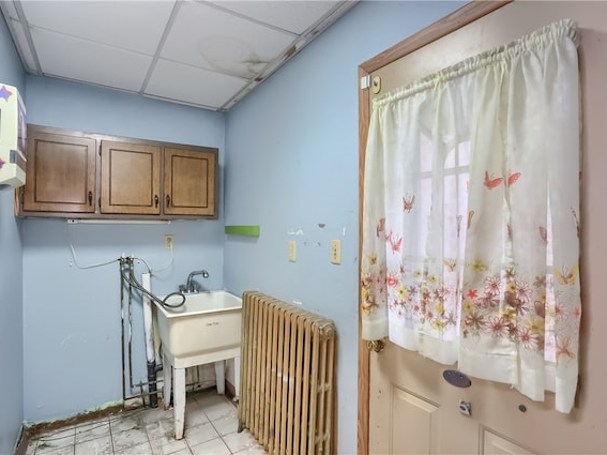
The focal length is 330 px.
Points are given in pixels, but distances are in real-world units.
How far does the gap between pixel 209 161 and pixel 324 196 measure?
1298mm

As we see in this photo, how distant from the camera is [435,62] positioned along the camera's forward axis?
1174 millimetres

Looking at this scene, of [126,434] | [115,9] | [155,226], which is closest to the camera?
[115,9]

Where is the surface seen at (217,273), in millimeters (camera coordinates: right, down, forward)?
(-774, 416, 2942)

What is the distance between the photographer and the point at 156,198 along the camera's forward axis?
2413 millimetres

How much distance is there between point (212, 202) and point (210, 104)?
84 centimetres

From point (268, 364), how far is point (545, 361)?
1459 mm

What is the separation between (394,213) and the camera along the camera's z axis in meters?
1.28

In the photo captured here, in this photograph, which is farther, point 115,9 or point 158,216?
point 158,216

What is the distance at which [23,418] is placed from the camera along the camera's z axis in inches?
87.1

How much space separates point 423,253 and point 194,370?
238 centimetres

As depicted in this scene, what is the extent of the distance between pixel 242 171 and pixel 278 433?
1830mm

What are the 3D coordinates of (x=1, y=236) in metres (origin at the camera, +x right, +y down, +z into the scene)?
(-1.57, 0.04, 1.69)

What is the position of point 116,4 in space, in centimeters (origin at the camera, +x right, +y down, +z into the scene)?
(-88, -105, 153)

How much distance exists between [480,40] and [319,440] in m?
1.84

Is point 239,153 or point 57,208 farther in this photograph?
point 239,153

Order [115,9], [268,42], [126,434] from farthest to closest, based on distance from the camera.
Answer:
[126,434]
[268,42]
[115,9]

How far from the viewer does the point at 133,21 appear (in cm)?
165

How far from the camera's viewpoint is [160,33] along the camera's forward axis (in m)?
1.75

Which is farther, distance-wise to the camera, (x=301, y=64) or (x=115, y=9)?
(x=301, y=64)

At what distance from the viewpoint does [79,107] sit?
7.79 feet

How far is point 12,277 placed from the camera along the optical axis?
1938 millimetres

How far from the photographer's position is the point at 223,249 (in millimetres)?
2957
